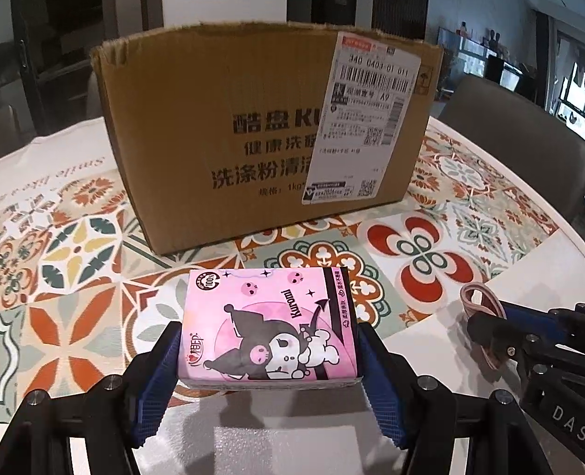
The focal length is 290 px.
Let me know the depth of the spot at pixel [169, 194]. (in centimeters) Somewhere near 16.4 centimeters.
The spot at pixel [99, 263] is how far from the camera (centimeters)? The camera is 18.7 centimeters from the spot at pixel [99, 263].
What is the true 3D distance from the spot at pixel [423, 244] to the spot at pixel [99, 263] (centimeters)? I get 26.7 centimeters.
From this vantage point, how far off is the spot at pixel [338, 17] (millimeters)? Around 2338 millimeters.
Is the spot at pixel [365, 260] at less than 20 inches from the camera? Yep.
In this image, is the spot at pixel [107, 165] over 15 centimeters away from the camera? Yep.
